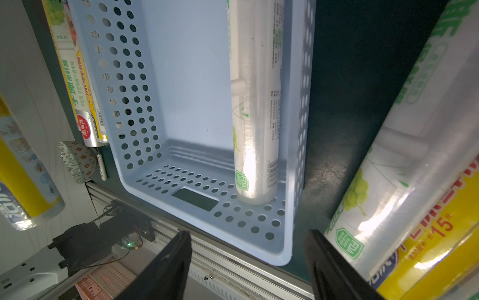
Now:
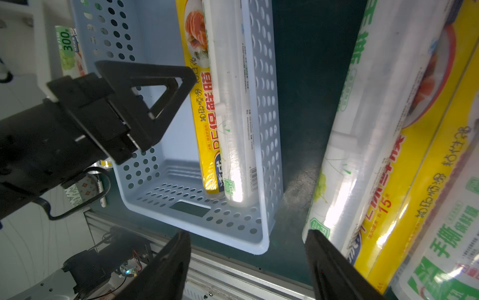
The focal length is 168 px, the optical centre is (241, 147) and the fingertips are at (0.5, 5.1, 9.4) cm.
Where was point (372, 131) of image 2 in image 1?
[453, 136]
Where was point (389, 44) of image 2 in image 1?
out of view
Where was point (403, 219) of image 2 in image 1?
[462, 247]
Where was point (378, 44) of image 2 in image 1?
out of view
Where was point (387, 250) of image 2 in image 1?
[431, 277]
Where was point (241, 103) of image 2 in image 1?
[265, 82]
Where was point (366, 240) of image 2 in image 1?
[404, 260]
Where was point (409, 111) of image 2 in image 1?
out of view
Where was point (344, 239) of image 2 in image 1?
[380, 258]
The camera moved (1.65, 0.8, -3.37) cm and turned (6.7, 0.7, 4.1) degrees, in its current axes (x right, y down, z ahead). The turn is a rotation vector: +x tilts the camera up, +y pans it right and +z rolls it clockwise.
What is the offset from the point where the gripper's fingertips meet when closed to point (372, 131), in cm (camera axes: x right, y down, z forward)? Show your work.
Match in image 1: (453, 136)
Lens distortion: small
Without the rotation = (453, 136) rotated by (-6.7, -0.7, -4.1) degrees = (446, 141)
Shift in x = 446 - 372 = 74 px
Pixels from centre = 446 - 241 = 205 px
Depth = (focal length * move right - pixels from centre * move ahead) / shift = (168 * 1.65 - 205 * (-3.37)) / 74 = (277.2 - (-690.85)) / 74 = 968.05 / 74 = 13.1 cm
Right of the camera = (x - centre x) * depth / focal length = (372 - 241) * 13.1 / 168 = 10.2 cm
Down from the camera = (y - centre y) * depth / focal length = (131 - 147) * 13.1 / 168 = -1.2 cm
Offset = (right, down, depth) - fingertips = (10.2, -1.2, 13.1) - (0.5, 5.1, 9.4) = (9.7, -6.3, 3.7) cm
Between the fingers? no
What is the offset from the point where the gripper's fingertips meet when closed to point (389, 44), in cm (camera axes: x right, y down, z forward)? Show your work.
Match in image 1: out of view, so can't triangulate
Estimated depth ~ 11.4 cm
Right of the camera ~ 10.0 cm
Down from the camera ~ -6.5 cm
Offset = (right, down, depth) - fingertips = (10.0, -6.5, 11.4) - (0.5, 5.1, 9.4) = (9.5, -11.6, 2.0) cm
Between the fingers? no
